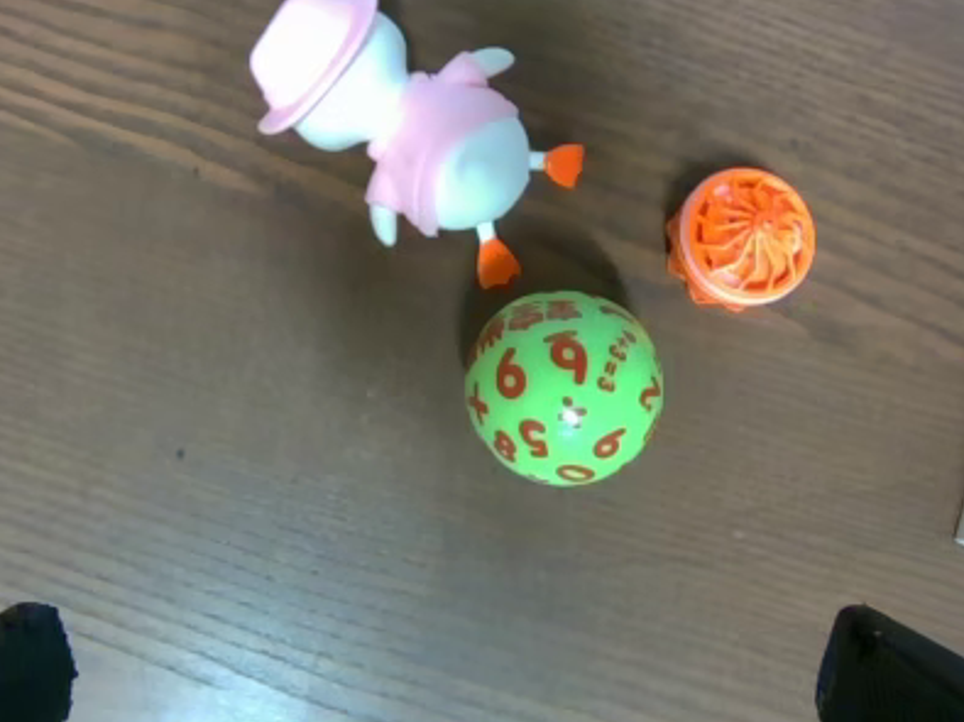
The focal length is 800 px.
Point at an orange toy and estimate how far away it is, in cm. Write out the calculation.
Position in the image: (742, 238)
Endpoints: (740, 167), (740, 312)
Span in the image = 312 - 167 = 145 px
Actual span ~ 5.6 cm
Depth = focal length * actual span / span in the image = 800 * 5.6 / 145 = 30.9 cm
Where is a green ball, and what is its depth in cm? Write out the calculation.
Position in the image: (566, 387)
Endpoints: (527, 478), (600, 296)
Span in the image = sqrt((600 - 527)**2 + (478 - 296)**2) = 196 px
Actual span ~ 6.4 cm
Depth = focal length * actual span / span in the image = 800 * 6.4 / 196 = 26.1 cm
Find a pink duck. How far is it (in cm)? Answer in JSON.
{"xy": [414, 123], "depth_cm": 27.8}
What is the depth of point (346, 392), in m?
0.303
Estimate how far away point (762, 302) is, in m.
0.297
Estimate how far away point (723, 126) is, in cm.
32.8
